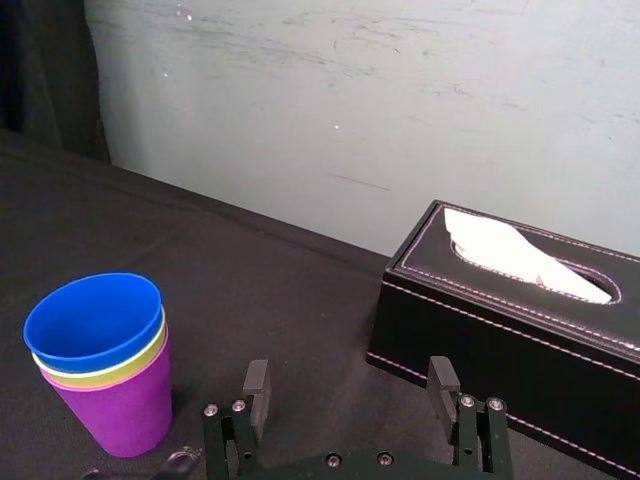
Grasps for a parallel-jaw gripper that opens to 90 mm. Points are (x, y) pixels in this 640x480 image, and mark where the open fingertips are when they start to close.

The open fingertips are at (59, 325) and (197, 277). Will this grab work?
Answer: No

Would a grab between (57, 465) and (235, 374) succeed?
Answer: No

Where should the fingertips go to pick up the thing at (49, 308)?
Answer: [[18, 384], [184, 318]]

